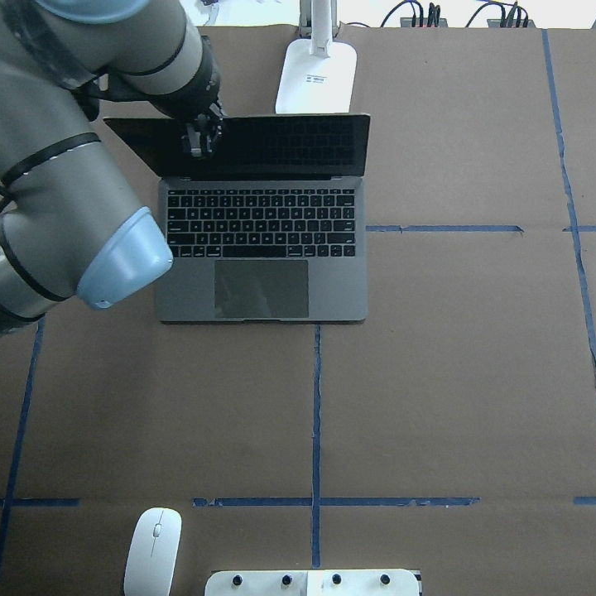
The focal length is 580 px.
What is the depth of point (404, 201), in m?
0.917
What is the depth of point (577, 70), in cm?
101.2
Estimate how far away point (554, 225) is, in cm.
90.3
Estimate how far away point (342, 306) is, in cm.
84.3
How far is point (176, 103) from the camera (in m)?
0.509
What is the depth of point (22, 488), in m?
0.761
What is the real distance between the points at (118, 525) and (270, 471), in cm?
20.3
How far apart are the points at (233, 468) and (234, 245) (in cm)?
31.6
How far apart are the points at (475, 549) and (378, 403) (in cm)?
22.0
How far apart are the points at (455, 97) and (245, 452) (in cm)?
67.3
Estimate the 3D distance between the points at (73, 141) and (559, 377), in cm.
68.9
